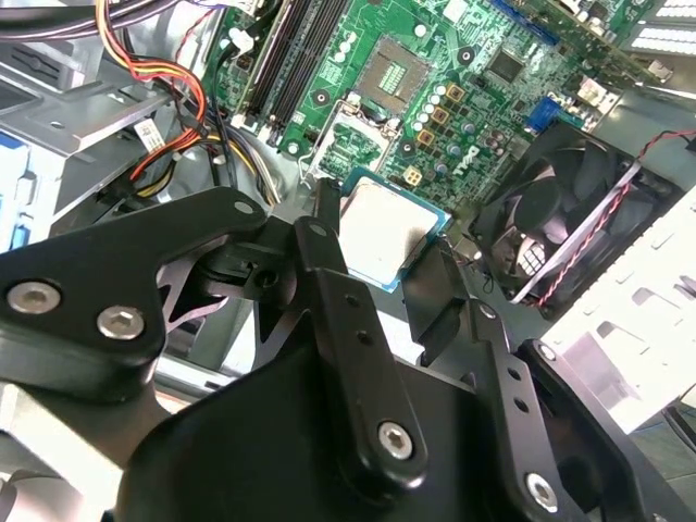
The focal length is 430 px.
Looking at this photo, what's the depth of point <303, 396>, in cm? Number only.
7.1
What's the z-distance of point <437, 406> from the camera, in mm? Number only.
83
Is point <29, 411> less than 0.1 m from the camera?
yes
